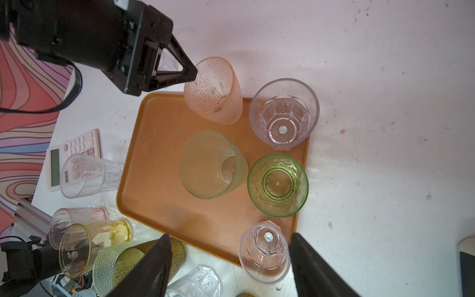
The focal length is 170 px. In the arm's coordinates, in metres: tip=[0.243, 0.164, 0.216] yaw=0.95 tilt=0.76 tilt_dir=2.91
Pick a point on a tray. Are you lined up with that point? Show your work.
Tray: pixel (210, 224)
Going straight down, the gripper lands at: (259, 213)
Gap right in the image ≈ -0.103 m
Gap up in the image ≈ -0.032 m
Image right, in the arm's axes = (cos(yaw), sin(yaw)) = (cos(0.95), sin(0.95)) = (0.582, 0.813)
Image up, in the arm's axes = (-sin(yaw), cos(yaw)) = (-0.813, 0.582)
Move = gap right * image right + gap up * image up = -0.103 * (0.582, 0.813) + (-0.032) * (-0.813, 0.582) = (-0.034, -0.102) m
Target = tip + move = (0.243, 0.164) + (-0.034, -0.102) = (0.209, 0.062) m
Length of the move = sqrt((-0.034)^2 + (-0.102)^2) = 0.108 m
Lined up (within 0.02 m)? 0.108 >= 0.02, so no
